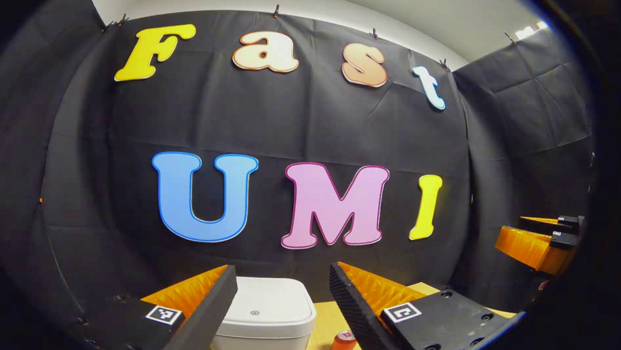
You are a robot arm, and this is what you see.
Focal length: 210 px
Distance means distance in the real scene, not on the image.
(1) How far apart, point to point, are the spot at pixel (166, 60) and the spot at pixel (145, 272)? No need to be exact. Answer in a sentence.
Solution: The actual distance between the spot at pixel (166, 60) and the spot at pixel (145, 272) is close to 35 inches.
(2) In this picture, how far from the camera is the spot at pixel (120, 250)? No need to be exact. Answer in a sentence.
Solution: The distance from the camera to the spot at pixel (120, 250) comes out to 19 inches.
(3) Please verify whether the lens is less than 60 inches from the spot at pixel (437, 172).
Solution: Yes
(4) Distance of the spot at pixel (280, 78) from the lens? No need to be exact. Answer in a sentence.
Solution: The image puts the spot at pixel (280, 78) at a depth of 24 inches.
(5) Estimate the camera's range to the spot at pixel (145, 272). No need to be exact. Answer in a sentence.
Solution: From the lens, the spot at pixel (145, 272) is about 21 inches away.
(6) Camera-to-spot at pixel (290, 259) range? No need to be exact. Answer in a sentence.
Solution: The camera depth at the spot at pixel (290, 259) is 25 inches.
